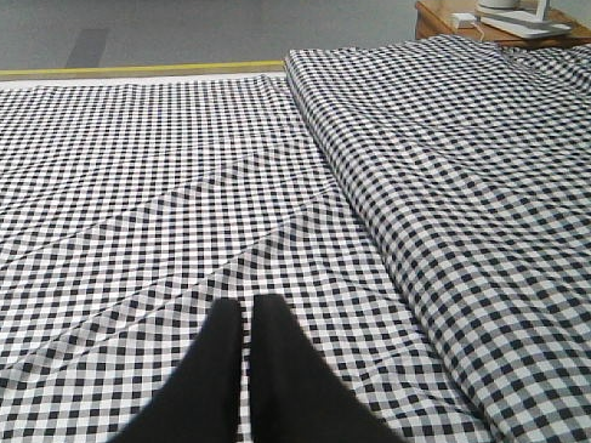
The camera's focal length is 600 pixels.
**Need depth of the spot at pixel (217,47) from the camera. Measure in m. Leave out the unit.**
3.297

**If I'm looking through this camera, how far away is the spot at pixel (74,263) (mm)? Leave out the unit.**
824

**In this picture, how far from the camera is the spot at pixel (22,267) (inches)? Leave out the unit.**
32.1

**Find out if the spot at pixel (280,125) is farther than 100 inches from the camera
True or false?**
false

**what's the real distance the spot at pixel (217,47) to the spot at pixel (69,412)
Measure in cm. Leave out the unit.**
293.2

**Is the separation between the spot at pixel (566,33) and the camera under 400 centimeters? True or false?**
true

